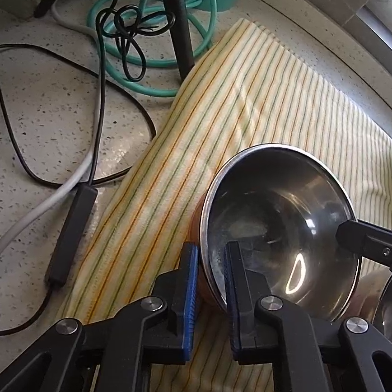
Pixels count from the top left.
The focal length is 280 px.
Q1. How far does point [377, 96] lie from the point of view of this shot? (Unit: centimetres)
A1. roughly 42 centimeters

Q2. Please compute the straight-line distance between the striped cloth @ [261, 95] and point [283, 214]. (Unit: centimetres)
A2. roughly 12 centimeters

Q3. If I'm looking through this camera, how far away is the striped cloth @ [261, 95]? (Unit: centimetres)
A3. roughly 24 centimeters

